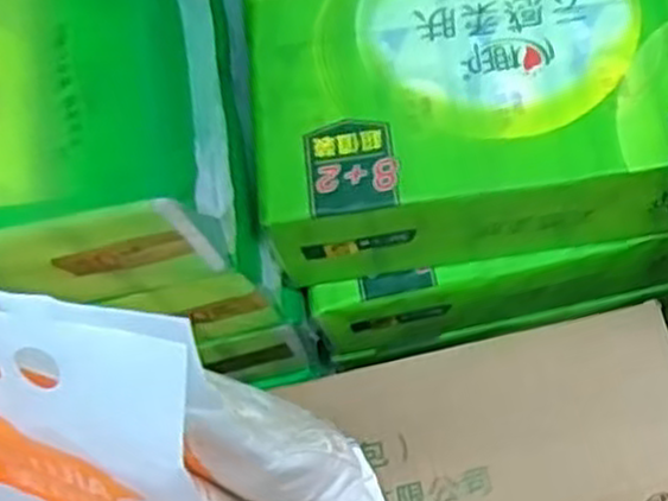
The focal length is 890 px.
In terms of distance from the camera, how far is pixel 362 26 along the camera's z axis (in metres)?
0.625

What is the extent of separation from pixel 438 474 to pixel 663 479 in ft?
0.515

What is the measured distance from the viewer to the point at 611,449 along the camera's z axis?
58.1 centimetres

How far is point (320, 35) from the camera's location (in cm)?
62.7

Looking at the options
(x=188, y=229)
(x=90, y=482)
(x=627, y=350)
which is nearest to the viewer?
(x=90, y=482)

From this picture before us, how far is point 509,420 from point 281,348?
0.176m

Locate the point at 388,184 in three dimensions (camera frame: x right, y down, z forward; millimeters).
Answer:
(38, -40, 574)

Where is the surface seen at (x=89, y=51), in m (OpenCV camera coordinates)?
(-0.120, -0.101, 0.527)

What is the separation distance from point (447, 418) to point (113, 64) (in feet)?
0.987

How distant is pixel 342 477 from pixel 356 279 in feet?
0.486

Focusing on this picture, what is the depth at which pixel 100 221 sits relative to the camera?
49.3cm

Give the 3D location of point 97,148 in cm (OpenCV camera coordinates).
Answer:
(-11.1, -4.8, 49.5)

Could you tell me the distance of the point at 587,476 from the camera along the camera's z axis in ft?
1.899

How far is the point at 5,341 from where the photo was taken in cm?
40.3

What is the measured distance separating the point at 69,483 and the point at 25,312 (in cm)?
10.4

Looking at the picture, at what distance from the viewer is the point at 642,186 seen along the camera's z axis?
56.7 cm

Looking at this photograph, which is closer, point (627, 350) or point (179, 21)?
point (179, 21)

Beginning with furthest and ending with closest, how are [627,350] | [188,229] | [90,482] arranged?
[627,350], [188,229], [90,482]

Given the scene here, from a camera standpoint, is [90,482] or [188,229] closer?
[90,482]

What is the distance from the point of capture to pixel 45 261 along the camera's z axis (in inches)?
20.32

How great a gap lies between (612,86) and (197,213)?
10.84 inches

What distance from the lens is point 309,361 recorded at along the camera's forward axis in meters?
0.703
